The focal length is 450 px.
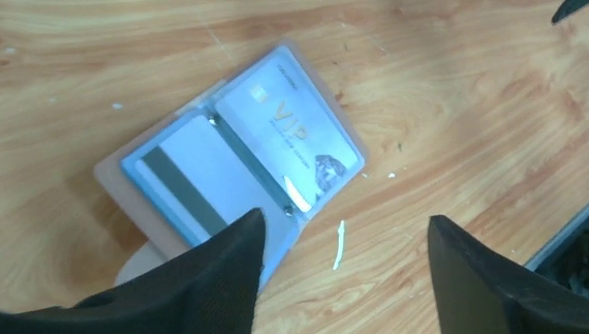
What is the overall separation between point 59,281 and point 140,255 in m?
0.036

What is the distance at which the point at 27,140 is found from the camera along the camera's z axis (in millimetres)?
225

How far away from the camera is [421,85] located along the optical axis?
0.368 meters

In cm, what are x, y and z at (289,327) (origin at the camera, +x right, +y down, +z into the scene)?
(-0.2, 9.9, 27.7)

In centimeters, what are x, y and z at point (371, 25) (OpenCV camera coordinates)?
(6.1, -11.2, 34.8)

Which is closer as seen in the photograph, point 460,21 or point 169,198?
point 169,198

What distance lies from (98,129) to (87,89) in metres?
0.021

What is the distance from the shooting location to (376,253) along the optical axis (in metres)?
0.319

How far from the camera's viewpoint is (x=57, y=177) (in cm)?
22.9

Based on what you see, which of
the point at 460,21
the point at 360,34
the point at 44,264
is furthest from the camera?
the point at 460,21

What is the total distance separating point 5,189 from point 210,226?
0.092 meters

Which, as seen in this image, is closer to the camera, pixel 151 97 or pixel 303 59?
pixel 151 97

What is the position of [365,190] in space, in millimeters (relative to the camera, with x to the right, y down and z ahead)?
(52, 17, 322)

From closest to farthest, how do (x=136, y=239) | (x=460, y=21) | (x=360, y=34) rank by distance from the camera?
(x=136, y=239)
(x=360, y=34)
(x=460, y=21)

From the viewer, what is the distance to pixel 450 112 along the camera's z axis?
383 millimetres

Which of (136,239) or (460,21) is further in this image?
(460,21)

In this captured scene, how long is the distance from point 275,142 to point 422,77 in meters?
0.166

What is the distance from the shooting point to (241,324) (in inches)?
4.57

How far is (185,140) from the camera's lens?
0.243 metres

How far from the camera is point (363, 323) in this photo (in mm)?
305

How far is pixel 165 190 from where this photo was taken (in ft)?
0.744

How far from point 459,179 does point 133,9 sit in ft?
0.911

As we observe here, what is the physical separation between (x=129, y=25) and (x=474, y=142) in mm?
295
